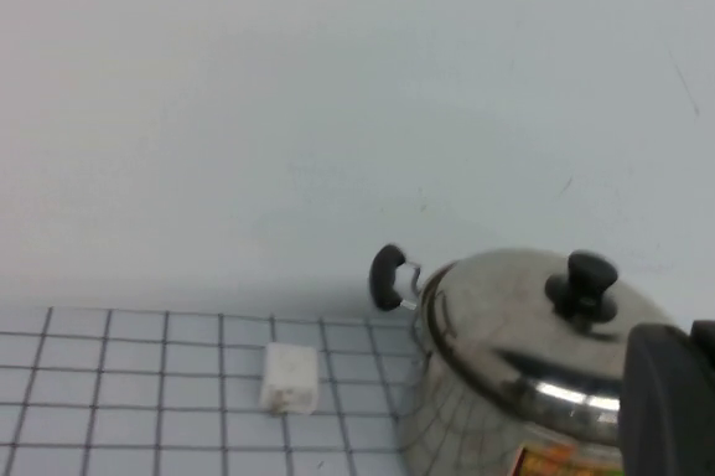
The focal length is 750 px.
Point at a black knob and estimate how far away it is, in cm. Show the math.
Position in the image: (579, 296)
Edges: (580, 325), (582, 252)
Size in pixels = sqrt((582 - 580)^2 + (325 - 252)^2) = 73 px
Actual size: about 5.3 cm
Depth = focal length * actual size / size in pixels = 750 * 5.3 / 73 = 54.5 cm
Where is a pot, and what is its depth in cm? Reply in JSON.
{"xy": [518, 330], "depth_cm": 51.6}
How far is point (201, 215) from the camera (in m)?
0.679
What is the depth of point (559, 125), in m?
0.725
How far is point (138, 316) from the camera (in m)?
0.691
